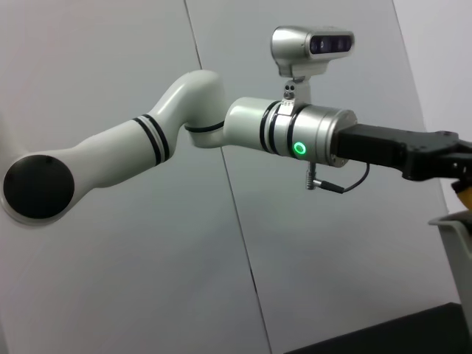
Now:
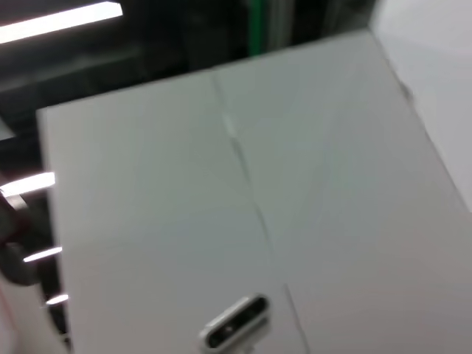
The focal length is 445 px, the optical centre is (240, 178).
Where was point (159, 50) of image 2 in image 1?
out of view
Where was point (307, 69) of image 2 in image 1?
out of view
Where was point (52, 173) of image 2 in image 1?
out of view
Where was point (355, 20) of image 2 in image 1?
out of view
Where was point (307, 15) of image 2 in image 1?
out of view
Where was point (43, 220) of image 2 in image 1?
out of view
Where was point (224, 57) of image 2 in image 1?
out of view
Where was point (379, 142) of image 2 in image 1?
out of view
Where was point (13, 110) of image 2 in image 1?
out of view
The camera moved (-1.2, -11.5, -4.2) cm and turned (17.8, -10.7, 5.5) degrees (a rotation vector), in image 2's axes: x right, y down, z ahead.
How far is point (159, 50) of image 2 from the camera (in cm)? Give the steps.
In image 1: out of view, so can't triangulate
Depth ≈ 288.7 cm
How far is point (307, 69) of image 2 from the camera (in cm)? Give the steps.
In image 1: out of view, so can't triangulate
Depth ≈ 103.6 cm
